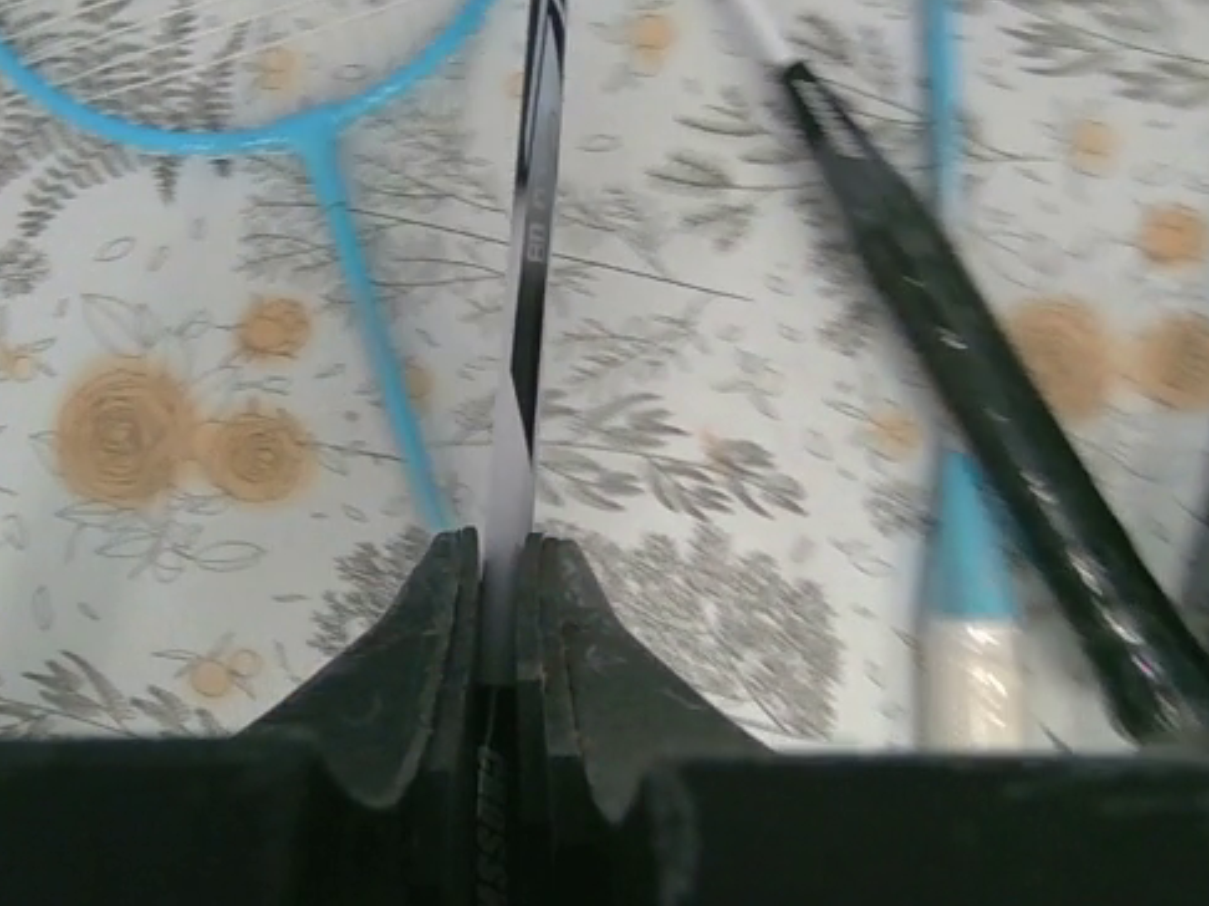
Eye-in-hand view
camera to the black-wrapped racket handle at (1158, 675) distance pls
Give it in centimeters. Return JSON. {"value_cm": 27.8}
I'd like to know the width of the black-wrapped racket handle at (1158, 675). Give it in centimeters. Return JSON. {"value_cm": 2.4}
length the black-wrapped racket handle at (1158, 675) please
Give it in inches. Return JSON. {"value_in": 8.4}
